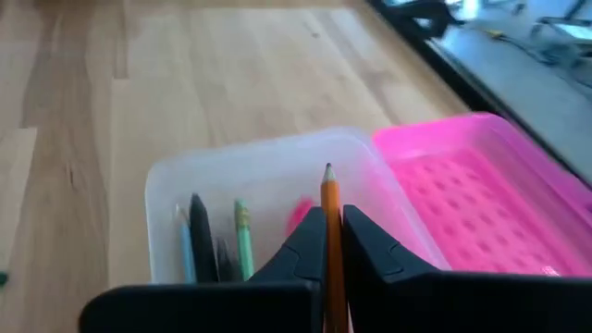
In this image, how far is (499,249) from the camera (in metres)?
0.20

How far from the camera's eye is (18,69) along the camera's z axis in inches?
9.15

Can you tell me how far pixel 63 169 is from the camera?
0.19 metres

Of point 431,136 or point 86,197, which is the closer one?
point 86,197

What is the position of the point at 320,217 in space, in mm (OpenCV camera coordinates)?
(6, 15, 94)

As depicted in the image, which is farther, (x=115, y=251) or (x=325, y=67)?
(x=325, y=67)

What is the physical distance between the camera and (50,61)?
0.801 feet

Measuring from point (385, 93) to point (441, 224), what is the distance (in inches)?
5.67

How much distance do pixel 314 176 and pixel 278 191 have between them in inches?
1.17

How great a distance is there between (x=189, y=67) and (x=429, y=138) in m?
0.21

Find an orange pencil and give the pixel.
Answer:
(329,242)

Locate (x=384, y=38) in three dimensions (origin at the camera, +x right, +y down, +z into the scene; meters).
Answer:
(0.101, -0.158, 0.367)

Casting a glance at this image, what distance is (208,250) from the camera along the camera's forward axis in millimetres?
164

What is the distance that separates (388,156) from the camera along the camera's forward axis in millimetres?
224

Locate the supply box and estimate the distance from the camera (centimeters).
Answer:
[250,176], 20.7 centimeters

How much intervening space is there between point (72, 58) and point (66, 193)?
0.14 metres

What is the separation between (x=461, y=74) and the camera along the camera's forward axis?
31.3 centimetres

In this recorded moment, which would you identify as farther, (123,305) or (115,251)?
(115,251)

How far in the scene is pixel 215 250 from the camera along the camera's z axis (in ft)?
0.56
